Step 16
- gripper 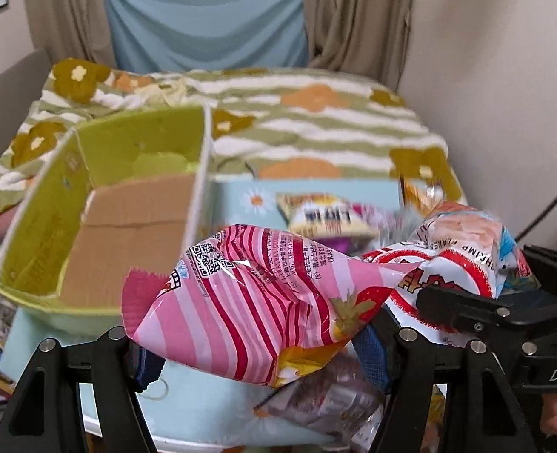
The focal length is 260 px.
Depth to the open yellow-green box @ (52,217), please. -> 0.270 meters
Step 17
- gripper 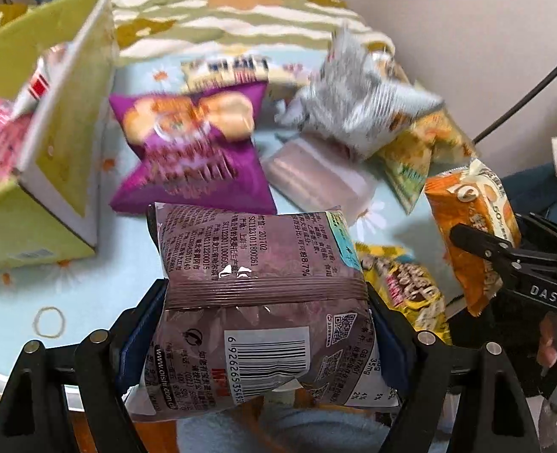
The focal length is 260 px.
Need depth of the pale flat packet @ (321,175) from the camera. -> 0.224 meters
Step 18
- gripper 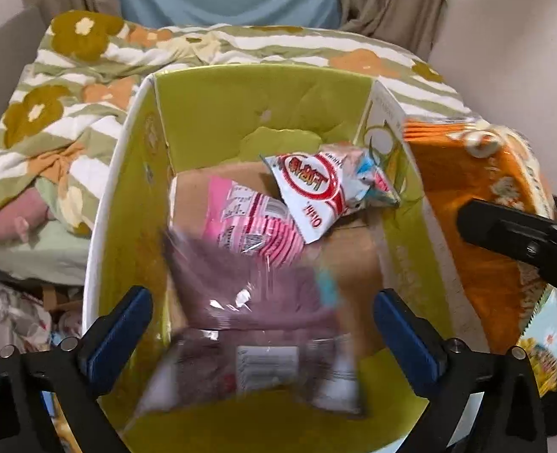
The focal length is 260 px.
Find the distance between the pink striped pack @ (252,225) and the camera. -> 0.201 meters
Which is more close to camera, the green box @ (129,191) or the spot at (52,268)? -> the green box @ (129,191)
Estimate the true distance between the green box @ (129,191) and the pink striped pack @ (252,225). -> 0.097 meters
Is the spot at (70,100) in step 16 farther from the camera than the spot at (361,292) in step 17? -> yes
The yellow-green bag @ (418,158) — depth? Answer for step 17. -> 0.238 meters
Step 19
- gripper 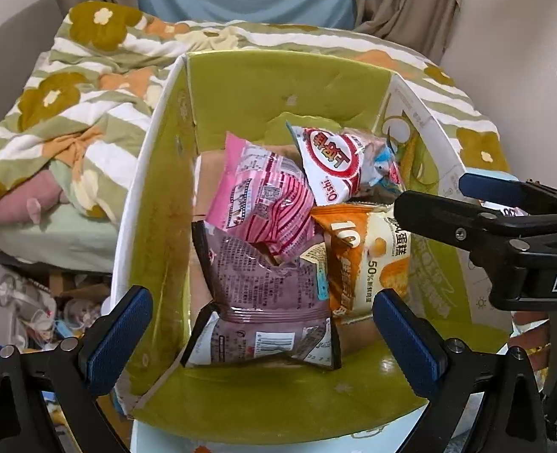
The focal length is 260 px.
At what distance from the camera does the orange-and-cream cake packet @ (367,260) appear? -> 0.197 meters
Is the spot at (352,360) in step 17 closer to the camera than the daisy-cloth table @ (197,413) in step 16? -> yes
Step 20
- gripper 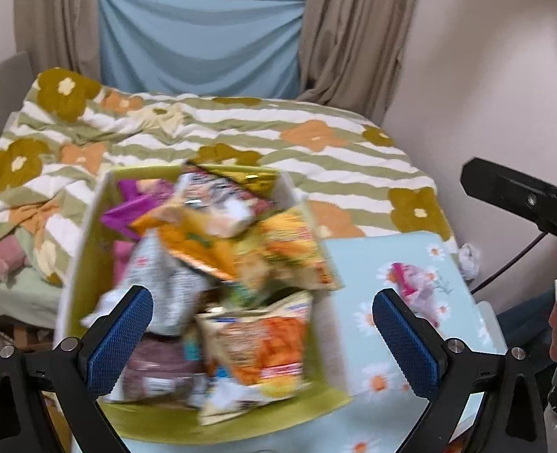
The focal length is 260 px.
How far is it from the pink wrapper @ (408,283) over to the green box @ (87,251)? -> 0.445 meters
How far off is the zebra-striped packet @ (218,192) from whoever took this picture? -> 0.238 meters
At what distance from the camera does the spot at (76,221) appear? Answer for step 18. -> 0.431 meters
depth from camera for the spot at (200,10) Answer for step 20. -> 0.970 meters
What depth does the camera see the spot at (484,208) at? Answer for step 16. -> 0.777 meters
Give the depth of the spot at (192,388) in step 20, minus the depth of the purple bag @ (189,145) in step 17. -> 0.036 meters
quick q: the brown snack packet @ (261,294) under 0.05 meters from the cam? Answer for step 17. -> no
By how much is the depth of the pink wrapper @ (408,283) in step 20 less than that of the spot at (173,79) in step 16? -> 0.646 meters
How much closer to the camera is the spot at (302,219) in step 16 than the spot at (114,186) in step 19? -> 0.135 meters
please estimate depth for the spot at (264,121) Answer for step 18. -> 0.279 meters
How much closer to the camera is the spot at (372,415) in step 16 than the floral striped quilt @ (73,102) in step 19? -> 0.330 meters
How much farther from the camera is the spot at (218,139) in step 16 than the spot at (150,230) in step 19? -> 0.576 meters
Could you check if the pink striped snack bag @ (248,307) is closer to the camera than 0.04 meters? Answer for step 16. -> no
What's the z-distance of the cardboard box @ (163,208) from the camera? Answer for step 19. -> 0.175 meters
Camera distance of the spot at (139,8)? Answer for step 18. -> 0.850 meters
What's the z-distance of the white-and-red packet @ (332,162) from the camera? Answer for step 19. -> 0.242 meters
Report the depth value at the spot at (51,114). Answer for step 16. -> 0.752 meters
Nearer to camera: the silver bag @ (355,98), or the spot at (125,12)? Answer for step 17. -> the silver bag @ (355,98)
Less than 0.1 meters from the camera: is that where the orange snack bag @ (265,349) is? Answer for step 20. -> no
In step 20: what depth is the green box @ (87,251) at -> 0.223 meters
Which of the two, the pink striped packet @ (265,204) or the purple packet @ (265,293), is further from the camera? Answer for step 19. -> the pink striped packet
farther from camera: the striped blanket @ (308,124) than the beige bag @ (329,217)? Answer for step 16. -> yes
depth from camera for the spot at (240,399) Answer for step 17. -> 0.080 meters
